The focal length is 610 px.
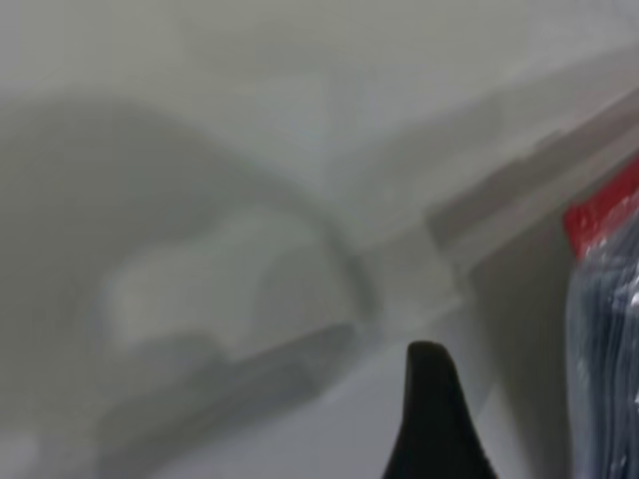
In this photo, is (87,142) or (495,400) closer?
(87,142)

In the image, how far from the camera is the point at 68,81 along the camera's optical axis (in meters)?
0.098

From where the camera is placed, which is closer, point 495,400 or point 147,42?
point 147,42

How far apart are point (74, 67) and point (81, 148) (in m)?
0.013

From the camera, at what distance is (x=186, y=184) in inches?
4.16

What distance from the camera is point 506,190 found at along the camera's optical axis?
0.444 feet

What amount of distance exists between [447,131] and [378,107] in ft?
0.054

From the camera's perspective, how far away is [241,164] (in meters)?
0.110

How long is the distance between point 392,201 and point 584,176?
5.8 centimetres

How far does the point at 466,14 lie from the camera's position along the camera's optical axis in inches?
5.07

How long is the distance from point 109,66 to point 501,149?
0.081 m

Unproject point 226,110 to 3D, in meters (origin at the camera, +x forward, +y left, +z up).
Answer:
(0.109, 0.018, 0.024)

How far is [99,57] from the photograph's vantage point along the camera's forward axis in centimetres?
10.0

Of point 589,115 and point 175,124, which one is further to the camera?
point 589,115

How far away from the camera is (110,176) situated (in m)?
0.100

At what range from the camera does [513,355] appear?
0.141 m

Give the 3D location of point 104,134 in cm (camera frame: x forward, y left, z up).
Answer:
(10.0, 3.6, 1.8)

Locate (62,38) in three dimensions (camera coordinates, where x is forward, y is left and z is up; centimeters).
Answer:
(9.7, 4.2, 3.3)

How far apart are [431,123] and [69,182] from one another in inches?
2.75

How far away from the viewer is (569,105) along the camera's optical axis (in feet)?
0.475

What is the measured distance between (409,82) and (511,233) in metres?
0.041
